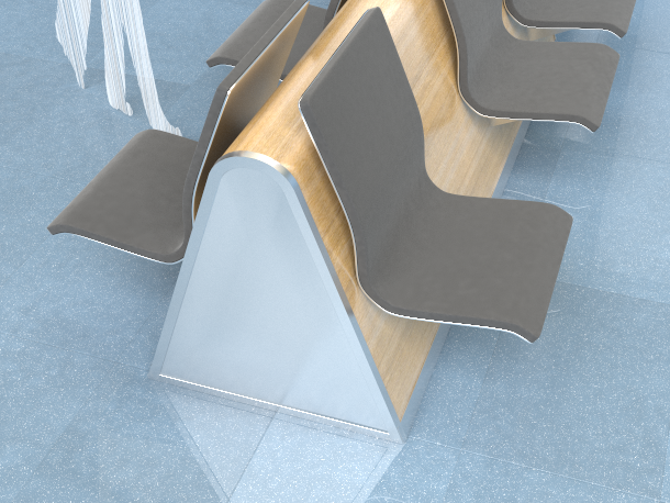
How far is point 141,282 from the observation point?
2.98 m

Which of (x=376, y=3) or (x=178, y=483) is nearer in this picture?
(x=178, y=483)

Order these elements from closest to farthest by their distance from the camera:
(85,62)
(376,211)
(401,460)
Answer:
(376,211) → (401,460) → (85,62)

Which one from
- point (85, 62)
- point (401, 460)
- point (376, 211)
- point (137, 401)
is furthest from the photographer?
point (85, 62)

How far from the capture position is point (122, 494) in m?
2.35

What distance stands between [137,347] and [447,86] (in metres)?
1.19

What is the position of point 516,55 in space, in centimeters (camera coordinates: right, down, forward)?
(61, -66, 328)

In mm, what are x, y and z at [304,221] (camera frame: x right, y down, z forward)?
(-65, -65, 2121)

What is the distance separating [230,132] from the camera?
7.68ft

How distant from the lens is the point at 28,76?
401 centimetres

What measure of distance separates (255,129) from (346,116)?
20cm

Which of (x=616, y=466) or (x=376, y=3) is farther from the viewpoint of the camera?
(x=376, y=3)

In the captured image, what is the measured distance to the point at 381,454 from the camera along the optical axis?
2438mm

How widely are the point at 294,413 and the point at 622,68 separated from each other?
7.43 feet

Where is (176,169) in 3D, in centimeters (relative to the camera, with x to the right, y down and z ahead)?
(-44, -23, 275)

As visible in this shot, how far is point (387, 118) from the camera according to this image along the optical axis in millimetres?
2362

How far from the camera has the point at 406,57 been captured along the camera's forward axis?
268 centimetres

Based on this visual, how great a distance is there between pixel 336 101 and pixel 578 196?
4.66ft

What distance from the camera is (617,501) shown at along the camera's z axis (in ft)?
7.58

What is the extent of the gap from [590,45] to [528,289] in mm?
1300

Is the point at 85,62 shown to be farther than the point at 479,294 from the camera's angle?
Yes

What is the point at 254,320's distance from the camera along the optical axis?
238 cm
